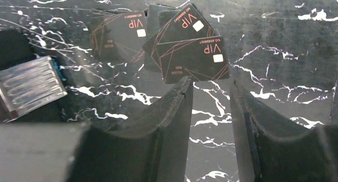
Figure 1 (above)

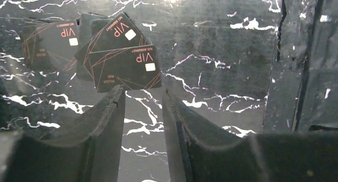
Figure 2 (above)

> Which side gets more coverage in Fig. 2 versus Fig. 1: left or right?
right
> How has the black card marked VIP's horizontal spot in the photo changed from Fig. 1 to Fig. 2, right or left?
left
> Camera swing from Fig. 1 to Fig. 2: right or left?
right
